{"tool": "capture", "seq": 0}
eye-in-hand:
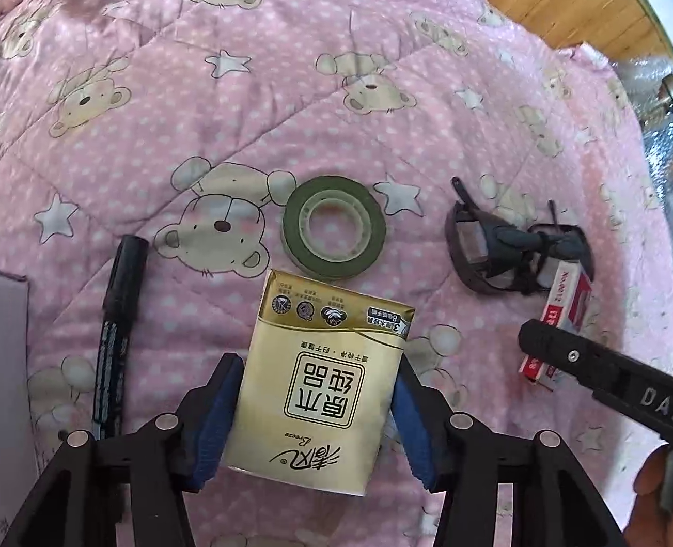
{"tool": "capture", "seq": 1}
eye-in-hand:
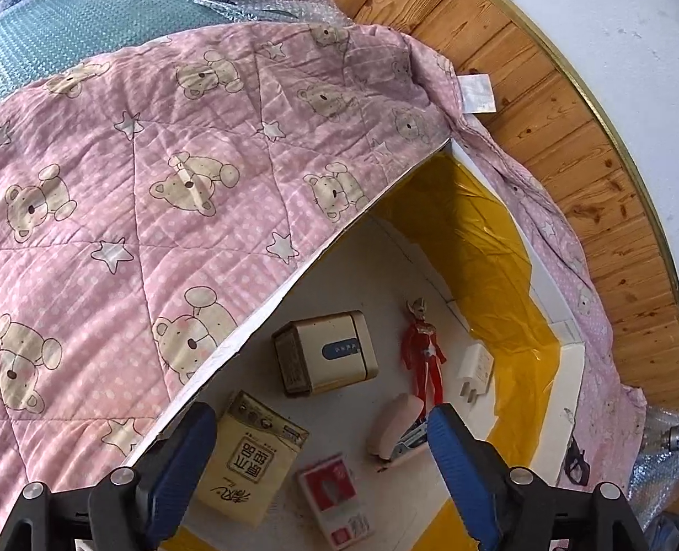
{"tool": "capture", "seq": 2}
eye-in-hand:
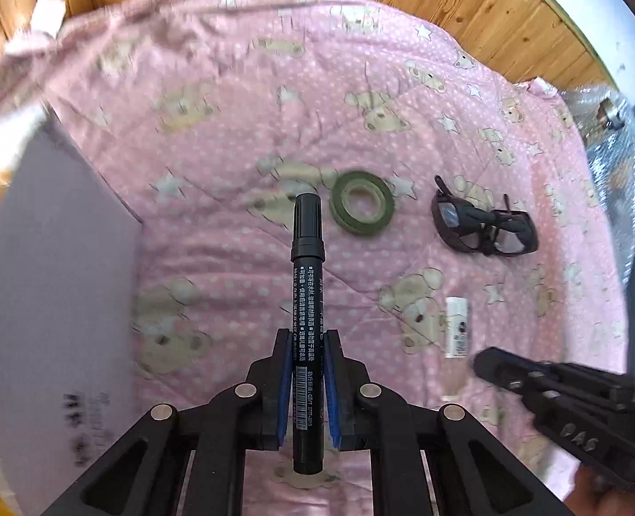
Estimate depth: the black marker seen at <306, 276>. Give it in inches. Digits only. 4.4
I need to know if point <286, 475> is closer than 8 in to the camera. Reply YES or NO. YES
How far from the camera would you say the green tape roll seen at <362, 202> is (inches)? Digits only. 7.7
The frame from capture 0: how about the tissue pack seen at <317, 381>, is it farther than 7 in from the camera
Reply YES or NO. NO
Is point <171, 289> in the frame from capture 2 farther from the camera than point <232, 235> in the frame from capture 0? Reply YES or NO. YES
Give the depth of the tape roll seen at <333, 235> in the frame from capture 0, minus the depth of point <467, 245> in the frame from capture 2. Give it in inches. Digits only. -2.3
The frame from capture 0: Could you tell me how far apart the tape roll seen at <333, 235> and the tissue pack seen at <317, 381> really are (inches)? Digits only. 2.7
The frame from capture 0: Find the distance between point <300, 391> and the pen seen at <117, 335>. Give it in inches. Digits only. 3.1
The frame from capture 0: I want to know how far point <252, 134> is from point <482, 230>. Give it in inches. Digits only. 5.0
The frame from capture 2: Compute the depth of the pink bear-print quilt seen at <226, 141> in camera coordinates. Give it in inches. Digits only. 7.5
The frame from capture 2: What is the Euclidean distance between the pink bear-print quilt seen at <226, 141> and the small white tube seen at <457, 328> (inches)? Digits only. 9.2
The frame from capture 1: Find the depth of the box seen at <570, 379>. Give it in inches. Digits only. 9.3
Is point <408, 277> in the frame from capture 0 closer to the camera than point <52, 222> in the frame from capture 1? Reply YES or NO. YES
